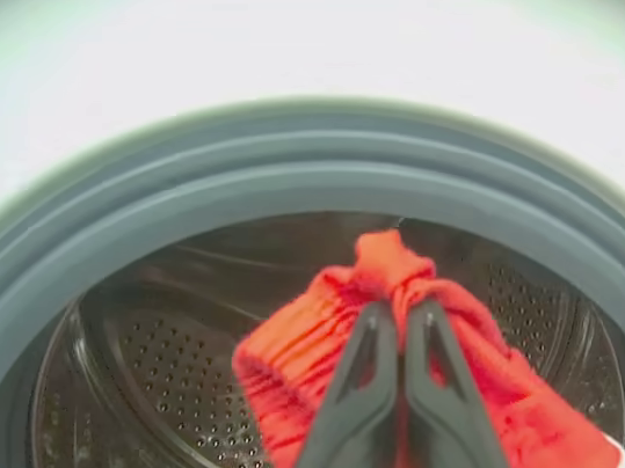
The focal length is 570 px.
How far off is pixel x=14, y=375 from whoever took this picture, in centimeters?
21.4 cm
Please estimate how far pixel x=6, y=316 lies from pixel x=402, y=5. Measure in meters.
0.162 m
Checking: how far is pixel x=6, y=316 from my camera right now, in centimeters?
20.0 cm
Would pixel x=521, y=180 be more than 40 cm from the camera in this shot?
No
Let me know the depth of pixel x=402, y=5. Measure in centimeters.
16.4 cm
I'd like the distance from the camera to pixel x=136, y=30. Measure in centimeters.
17.3 cm
